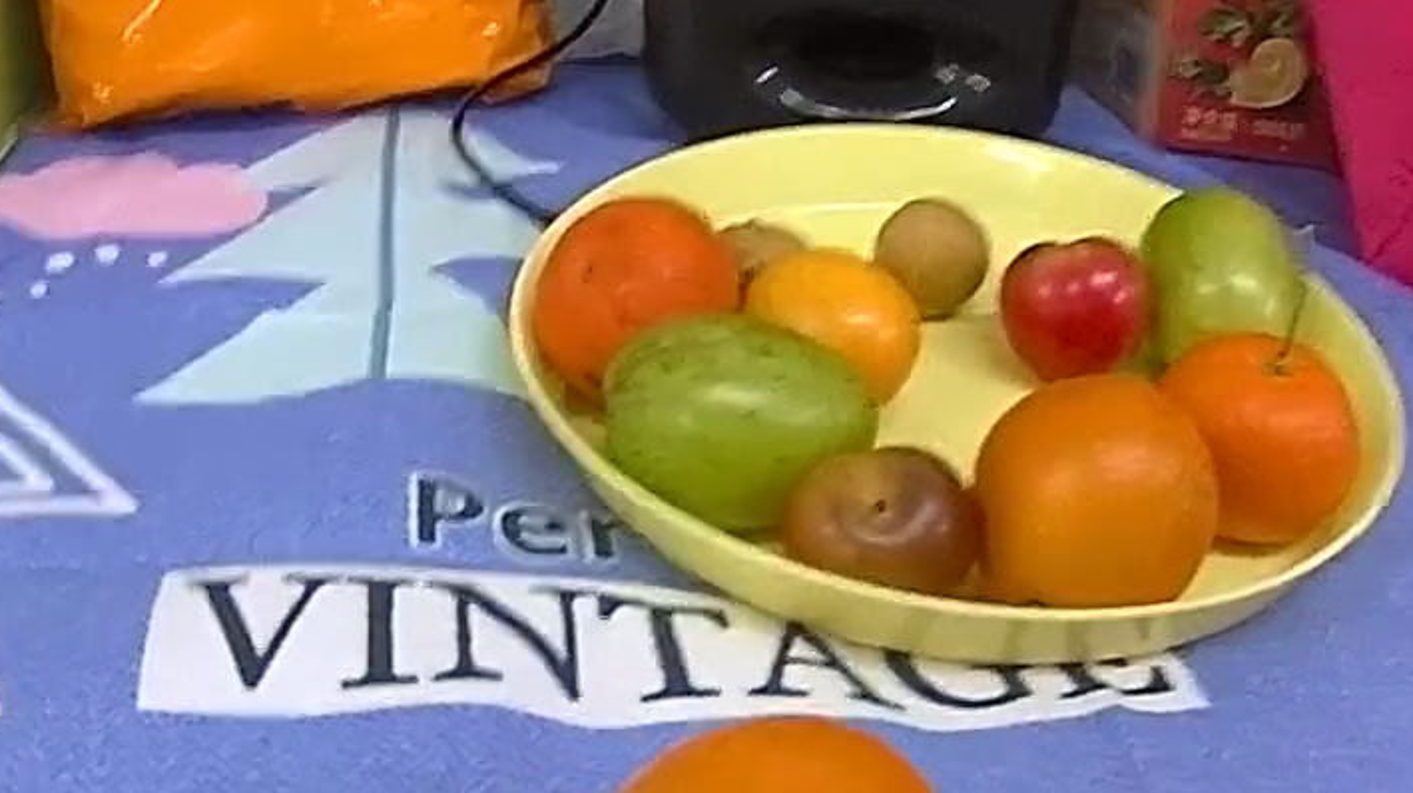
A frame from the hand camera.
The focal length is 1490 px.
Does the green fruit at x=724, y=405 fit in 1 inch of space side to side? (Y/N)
N.

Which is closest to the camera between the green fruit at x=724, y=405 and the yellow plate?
green fruit

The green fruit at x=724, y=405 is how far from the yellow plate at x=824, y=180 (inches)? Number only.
5.5

